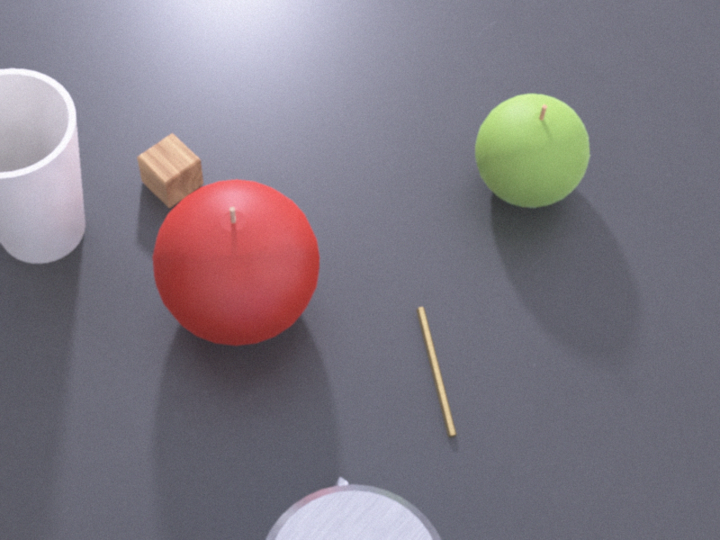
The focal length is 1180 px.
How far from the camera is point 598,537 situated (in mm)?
567

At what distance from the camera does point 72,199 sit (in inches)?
23.54

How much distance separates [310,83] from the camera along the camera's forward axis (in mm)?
702

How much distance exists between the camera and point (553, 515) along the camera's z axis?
0.572 metres

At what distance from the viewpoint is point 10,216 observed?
22.87 inches

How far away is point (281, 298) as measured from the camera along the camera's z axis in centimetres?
56.3

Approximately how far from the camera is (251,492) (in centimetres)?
57.1

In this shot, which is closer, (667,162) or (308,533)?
(308,533)

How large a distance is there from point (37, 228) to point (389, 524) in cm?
25.5

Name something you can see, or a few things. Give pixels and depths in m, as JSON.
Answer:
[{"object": "block", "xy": [170, 170], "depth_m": 0.636}, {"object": "cup", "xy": [44, 186], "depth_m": 0.565}]

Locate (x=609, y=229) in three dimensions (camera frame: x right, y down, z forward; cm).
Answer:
(14.0, -2.2, 65.8)

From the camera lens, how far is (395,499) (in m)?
0.458

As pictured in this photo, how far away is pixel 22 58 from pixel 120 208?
0.126 m

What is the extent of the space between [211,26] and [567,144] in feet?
0.785

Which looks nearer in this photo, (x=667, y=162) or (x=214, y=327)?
(x=214, y=327)

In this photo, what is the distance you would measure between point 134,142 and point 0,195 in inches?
4.97

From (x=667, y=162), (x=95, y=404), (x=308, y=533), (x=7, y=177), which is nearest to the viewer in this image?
(x=308, y=533)

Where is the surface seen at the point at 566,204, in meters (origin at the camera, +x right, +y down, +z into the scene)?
(0.117, -0.037, 0.666)
